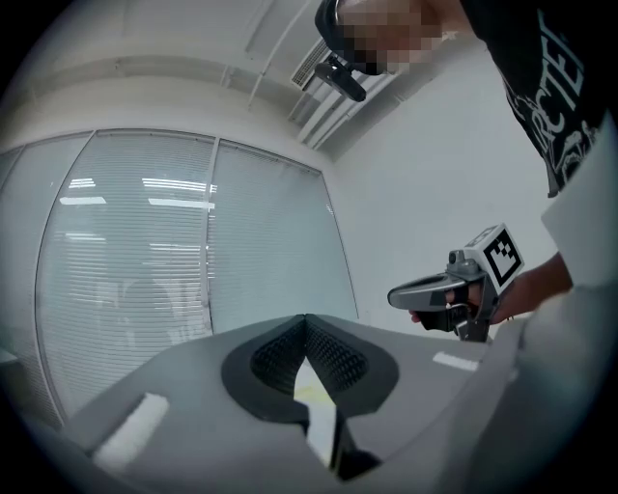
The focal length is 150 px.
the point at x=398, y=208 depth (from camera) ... 1125 mm
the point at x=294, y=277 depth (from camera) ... 958 mm
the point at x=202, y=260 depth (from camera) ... 656 mm
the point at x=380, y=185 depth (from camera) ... 1266 mm
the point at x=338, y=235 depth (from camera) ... 1404 mm
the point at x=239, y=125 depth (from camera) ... 1160 mm
